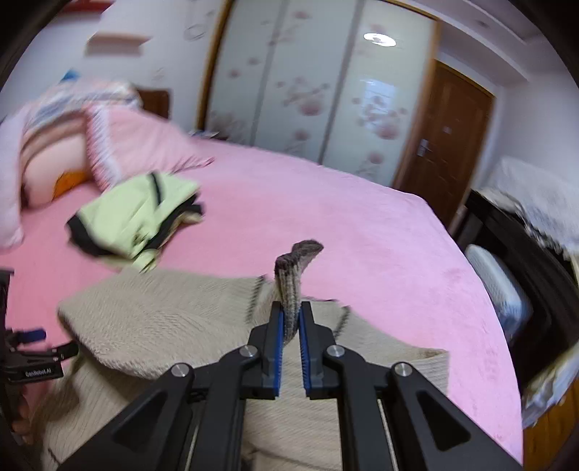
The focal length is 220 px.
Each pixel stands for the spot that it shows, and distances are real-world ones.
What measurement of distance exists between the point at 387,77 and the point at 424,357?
2081mm

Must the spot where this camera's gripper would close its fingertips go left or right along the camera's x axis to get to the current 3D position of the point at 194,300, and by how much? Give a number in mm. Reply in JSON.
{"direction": "left", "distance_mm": 148}

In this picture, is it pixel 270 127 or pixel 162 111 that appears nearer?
pixel 162 111

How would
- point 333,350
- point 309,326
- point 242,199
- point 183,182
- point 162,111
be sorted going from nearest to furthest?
point 333,350
point 309,326
point 183,182
point 242,199
point 162,111

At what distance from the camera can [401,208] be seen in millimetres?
951

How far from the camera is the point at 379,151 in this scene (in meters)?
1.739

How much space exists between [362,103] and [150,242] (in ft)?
6.412

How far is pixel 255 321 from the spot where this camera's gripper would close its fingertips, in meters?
0.196

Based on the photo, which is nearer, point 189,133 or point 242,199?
point 242,199

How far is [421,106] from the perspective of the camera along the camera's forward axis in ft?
4.579

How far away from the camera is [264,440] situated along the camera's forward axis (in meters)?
0.174

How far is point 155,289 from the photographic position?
12.04 inches

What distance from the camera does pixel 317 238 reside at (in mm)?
557

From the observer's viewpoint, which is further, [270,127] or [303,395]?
[270,127]

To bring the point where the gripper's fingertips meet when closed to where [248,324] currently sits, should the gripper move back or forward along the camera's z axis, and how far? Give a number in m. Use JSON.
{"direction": "forward", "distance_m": 0.174}

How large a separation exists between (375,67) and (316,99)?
639mm

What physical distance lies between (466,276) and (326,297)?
0.505 meters

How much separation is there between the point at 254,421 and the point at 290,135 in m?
2.124

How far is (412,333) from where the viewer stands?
0.343 meters

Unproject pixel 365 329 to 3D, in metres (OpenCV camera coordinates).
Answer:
(0.120, 0.128, 0.325)

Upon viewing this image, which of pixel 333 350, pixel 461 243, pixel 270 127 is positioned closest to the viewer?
pixel 333 350

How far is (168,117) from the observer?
4.640ft

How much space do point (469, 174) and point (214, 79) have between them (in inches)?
125.76

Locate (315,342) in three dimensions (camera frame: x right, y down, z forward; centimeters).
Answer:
(1.0, 3.8, 8.4)

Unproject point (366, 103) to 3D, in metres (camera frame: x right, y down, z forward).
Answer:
(0.659, -1.271, 1.552)

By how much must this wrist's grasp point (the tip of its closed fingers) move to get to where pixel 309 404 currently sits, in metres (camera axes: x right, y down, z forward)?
(0.022, 0.151, 0.092)

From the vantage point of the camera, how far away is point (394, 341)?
1.032 ft
